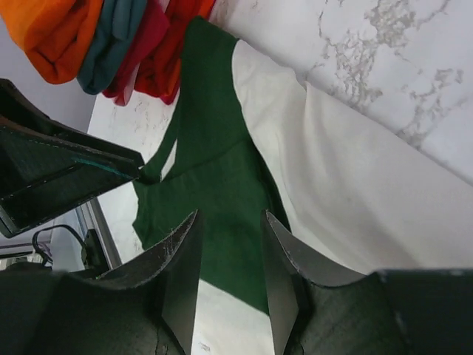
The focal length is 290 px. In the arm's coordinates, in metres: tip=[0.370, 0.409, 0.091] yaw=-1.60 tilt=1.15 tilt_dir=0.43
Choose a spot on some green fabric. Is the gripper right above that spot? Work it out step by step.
Green fabric: pixel (219, 177)
Going straight down, the gripper lands at: (294, 215)
Error right in the picture ≈ -0.077 m
Error up in the picture ≈ 0.032 m
Picture right, in the arm's axes = (cos(yaw), sin(yaw)) = (cos(-1.60), sin(-1.60)) = (-0.029, -1.000)
Picture up, in the arm's axes = (-sin(yaw), cos(yaw)) = (1.000, -0.029)
Move = error right × picture right + error up × picture up = -0.077 × (-0.029, -1.000) + 0.032 × (1.000, -0.029) = (0.034, 0.076) m
Target = tip + move = (0.370, 0.409) + (0.034, 0.076) = (0.404, 0.485) m
Distance to move = √(0.034² + 0.076²) = 0.083 m
Lined up (within 0.02 m)? 0.083 ≥ 0.02, so no
